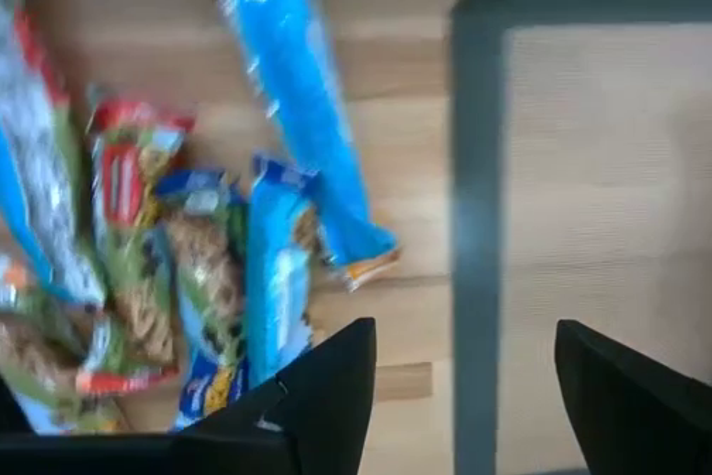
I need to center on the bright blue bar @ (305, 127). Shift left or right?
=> left
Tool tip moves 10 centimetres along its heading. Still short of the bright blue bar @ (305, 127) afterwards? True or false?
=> false
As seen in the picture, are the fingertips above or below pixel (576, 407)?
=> above
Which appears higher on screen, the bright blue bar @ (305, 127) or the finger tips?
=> the bright blue bar @ (305, 127)
